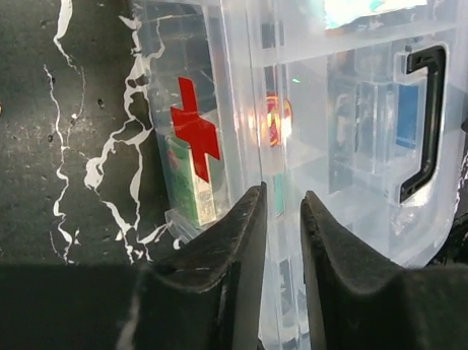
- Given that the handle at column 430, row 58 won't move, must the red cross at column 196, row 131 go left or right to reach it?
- Right.
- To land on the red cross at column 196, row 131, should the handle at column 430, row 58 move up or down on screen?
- Down.
